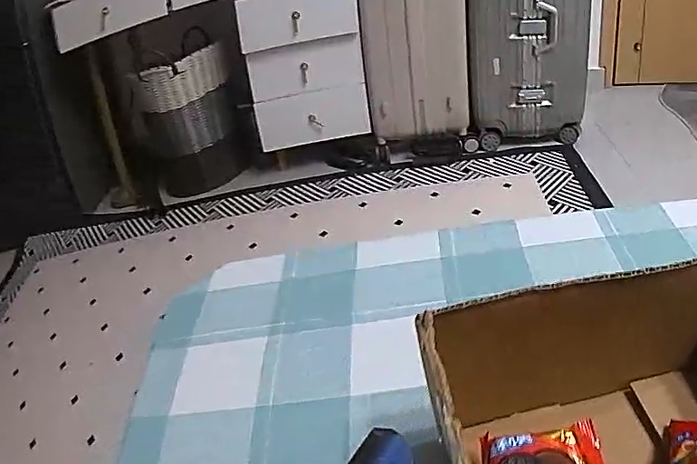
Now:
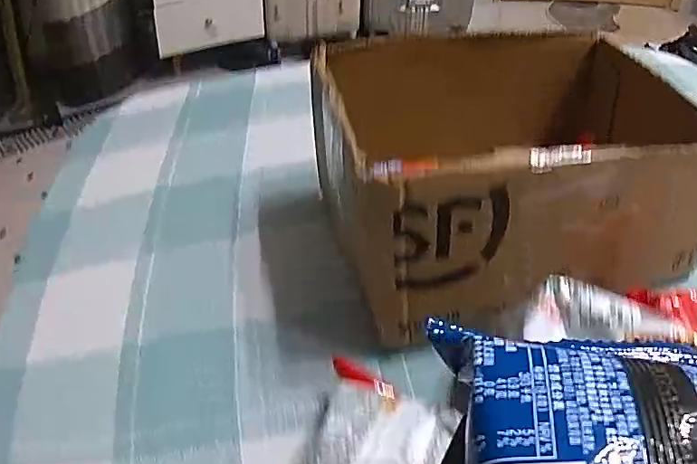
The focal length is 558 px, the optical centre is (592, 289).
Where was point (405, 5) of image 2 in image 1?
[516, 102]
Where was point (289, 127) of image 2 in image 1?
[395, 334]
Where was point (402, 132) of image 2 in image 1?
[521, 390]
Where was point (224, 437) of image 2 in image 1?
out of view
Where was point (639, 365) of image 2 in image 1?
moved
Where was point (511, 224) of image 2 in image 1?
out of view
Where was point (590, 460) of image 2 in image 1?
out of view
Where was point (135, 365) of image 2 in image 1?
out of view
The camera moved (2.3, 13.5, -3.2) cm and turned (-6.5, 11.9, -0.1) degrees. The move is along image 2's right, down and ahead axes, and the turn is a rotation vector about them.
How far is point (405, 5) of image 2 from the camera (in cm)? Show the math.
In image 1: (516, 102)
Lens distortion: too large to triangulate
Depth ≈ 153.5 cm
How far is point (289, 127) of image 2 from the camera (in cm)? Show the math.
In image 1: (395, 334)
Lens distortion: too large to triangulate
Depth ≈ 43.2 cm
